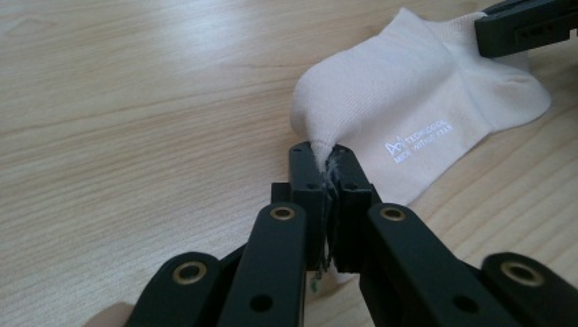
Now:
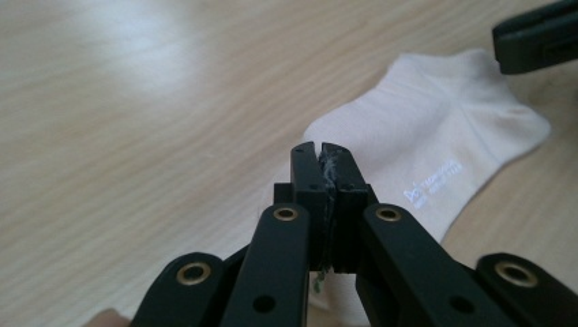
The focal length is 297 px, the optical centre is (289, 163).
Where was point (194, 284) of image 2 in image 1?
on the gripper
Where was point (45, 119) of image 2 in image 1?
[176, 182]
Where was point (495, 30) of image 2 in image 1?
moved
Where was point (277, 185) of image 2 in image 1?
on the gripper
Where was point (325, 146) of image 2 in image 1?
moved
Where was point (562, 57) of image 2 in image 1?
moved
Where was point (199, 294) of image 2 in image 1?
on the gripper
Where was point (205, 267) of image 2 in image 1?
on the gripper
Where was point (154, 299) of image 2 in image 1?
on the gripper
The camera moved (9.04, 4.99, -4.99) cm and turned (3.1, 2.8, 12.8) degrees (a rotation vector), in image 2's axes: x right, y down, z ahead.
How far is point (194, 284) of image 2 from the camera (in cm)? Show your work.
In image 1: it moves with the camera, so can't triangulate
Depth by eye ≈ 5.7 cm
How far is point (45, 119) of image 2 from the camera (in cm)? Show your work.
In image 1: (176, 182)
Lens distortion: small
Without the rotation = (176, 182) rotated by (-3.1, -2.8, -12.8) degrees = (167, 226)
Disparity in x = 167 - 45 = 122 px
Pixels from centre = 167 - 289 = -122 px
Depth = (focal length · move right - pixels from centre · move ahead) / disparity = (297 · 9.04 - (-122) · (-4.99)) / 122 = (2684.88 - 608.78) / 122 = 2076.1 / 122 = 17.0 cm
